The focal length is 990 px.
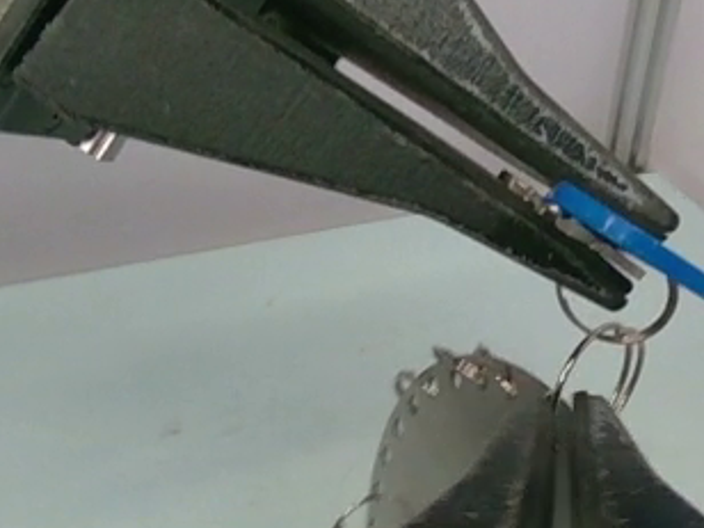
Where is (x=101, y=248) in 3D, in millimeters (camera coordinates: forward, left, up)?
(794, 181, 11)

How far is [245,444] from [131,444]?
61 mm

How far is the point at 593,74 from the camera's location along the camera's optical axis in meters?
0.872

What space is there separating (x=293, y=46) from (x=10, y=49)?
0.112ft

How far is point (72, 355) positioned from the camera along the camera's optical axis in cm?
63.7

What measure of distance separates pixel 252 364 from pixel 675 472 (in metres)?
0.267

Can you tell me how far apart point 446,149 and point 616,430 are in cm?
4.4

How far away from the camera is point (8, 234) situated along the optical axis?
762 mm

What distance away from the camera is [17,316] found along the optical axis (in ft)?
2.195

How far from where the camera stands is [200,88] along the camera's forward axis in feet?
0.432

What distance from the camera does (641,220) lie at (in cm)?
13.0

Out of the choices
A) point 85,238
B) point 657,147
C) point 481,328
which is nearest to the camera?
point 481,328

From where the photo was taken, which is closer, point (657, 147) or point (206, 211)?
point (206, 211)

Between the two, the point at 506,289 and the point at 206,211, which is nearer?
the point at 506,289

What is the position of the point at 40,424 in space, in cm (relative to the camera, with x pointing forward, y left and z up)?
(58.7, 16.7, -8.9)

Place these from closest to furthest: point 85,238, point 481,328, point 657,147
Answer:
point 481,328
point 85,238
point 657,147

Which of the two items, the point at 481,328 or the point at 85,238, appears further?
the point at 85,238

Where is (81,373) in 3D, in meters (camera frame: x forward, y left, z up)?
(0.624, 0.154, -0.066)

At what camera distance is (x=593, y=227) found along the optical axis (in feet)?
0.435

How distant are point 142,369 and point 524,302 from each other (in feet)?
0.834

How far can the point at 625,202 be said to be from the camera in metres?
0.129

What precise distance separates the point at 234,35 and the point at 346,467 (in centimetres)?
44.9

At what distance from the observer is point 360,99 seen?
0.133 meters
